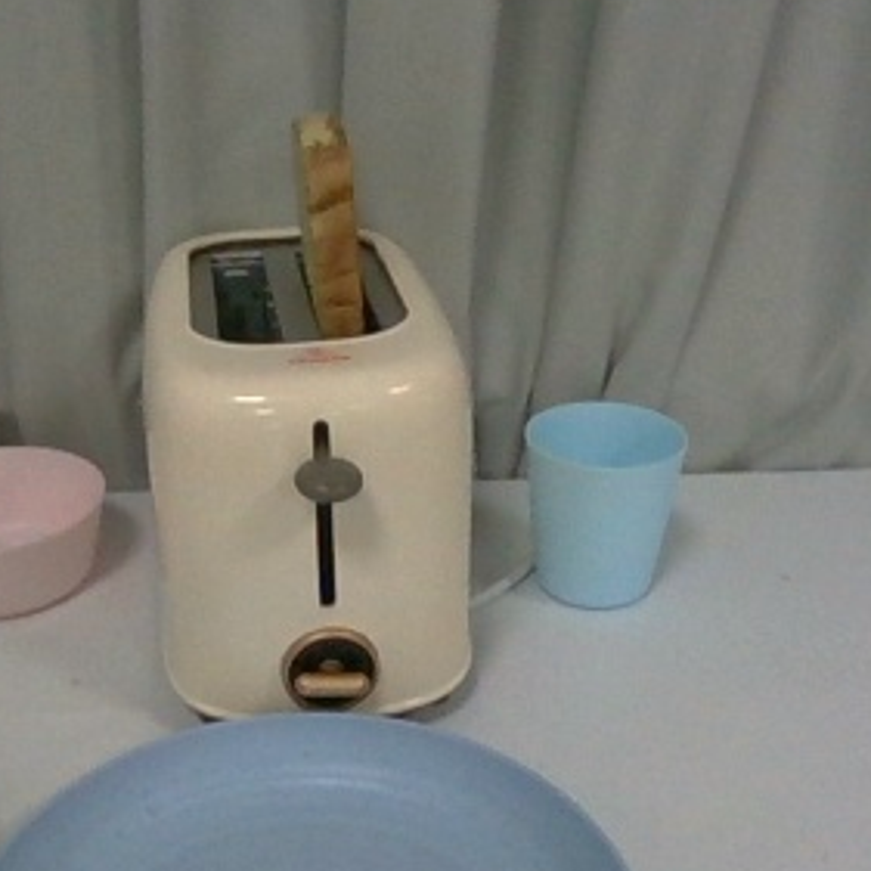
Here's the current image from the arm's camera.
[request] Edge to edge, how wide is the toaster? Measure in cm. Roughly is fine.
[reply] 13
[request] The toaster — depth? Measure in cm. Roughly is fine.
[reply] 46
